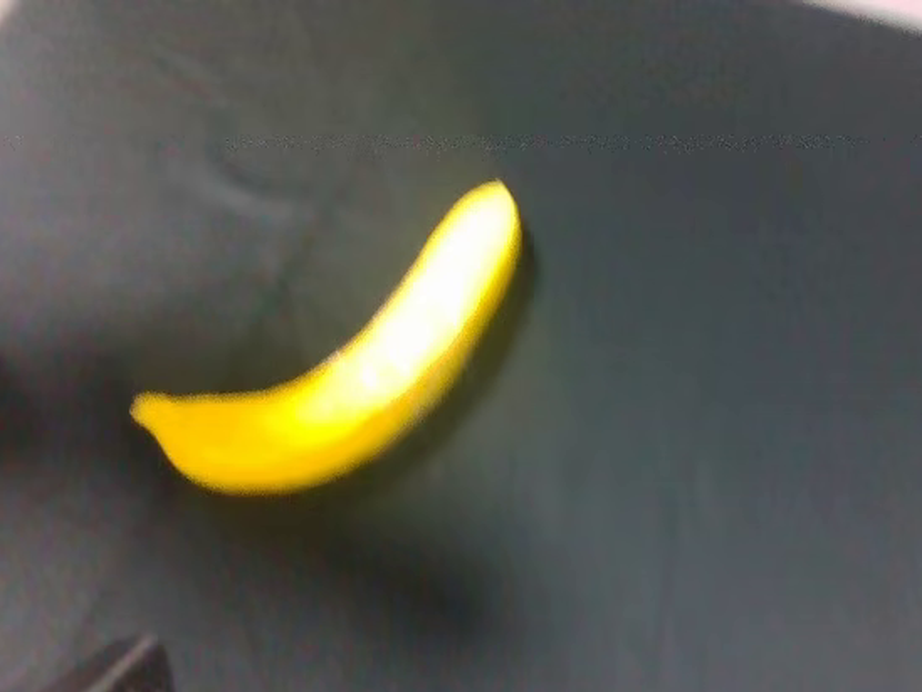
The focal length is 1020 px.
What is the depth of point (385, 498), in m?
0.421
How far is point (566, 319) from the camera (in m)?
0.467
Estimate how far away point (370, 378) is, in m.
0.412
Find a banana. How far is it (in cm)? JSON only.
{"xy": [341, 378], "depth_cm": 41.1}
